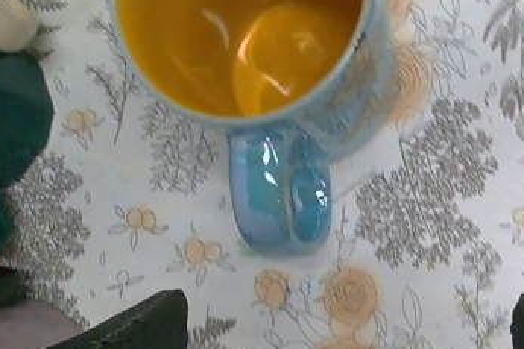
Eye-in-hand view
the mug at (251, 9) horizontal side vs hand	Left
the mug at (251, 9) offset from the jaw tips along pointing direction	17.0 cm
